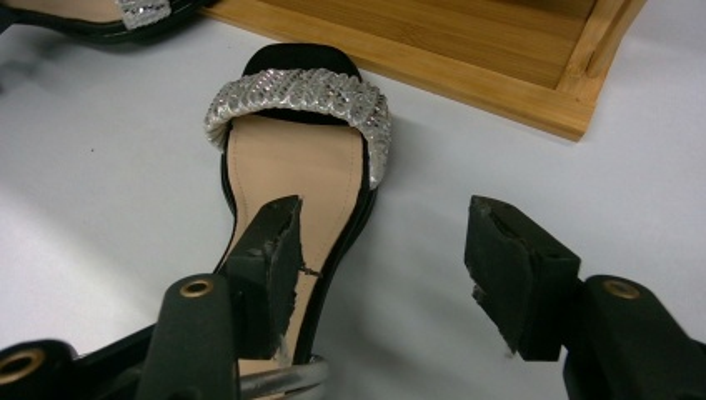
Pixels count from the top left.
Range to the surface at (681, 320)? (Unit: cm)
About 14.6 cm
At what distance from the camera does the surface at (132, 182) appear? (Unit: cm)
About 21.5 cm
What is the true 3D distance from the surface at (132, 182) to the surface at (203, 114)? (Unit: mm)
About 59 mm
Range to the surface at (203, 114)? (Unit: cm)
About 23.0 cm
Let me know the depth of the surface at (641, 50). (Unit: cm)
About 20.3 cm
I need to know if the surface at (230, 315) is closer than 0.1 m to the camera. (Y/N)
Y
